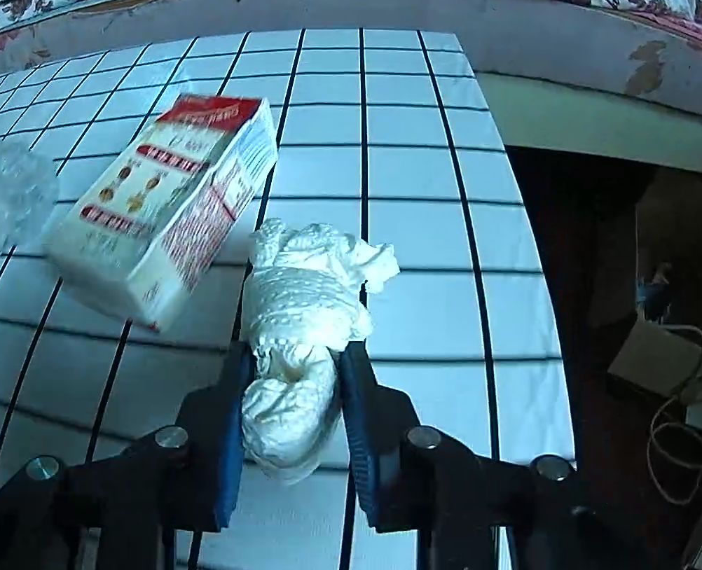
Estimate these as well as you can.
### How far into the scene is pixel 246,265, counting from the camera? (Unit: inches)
around 6.8 in

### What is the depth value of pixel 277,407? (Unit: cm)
around 9.5 cm

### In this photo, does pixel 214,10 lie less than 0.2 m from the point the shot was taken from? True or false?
false

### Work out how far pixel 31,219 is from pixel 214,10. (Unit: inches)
around 10.7 in

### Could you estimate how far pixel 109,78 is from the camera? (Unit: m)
around 0.271 m

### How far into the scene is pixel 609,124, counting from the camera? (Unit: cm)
around 44.2 cm

